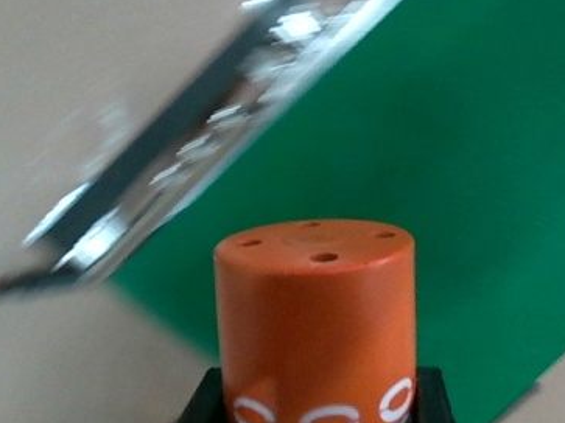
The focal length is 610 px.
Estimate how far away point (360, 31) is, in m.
0.193
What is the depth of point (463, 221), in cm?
21.6
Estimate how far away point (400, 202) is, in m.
0.211
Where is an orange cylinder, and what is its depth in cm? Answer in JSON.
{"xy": [315, 296], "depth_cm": 11.9}
